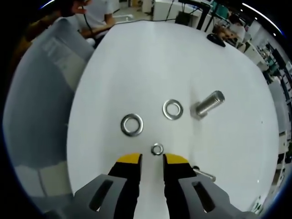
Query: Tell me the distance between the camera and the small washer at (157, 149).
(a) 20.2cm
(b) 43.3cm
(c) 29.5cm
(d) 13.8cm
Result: d
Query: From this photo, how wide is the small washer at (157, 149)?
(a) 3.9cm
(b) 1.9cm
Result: b
